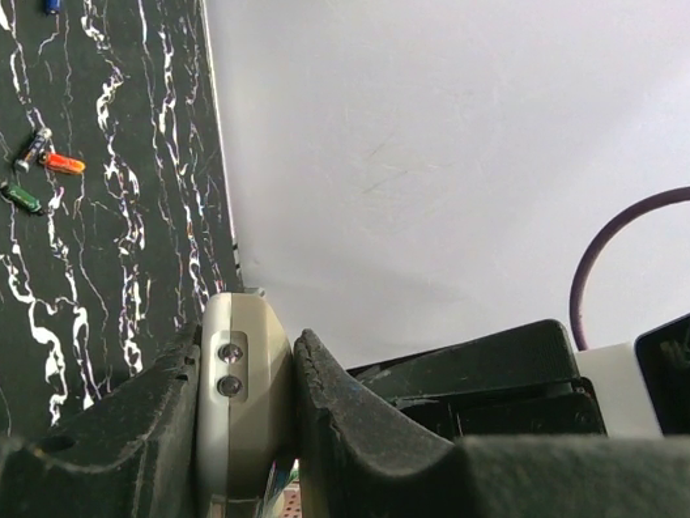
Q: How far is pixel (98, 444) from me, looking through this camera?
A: Maybe 67 millimetres.
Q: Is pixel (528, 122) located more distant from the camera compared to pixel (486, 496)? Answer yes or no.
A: yes
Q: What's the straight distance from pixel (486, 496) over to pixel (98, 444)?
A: Looks like 52 millimetres.
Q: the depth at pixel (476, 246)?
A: Approximately 772 millimetres.
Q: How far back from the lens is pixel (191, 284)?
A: I'd say 645 millimetres.
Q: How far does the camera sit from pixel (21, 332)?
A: The depth is 377 millimetres.
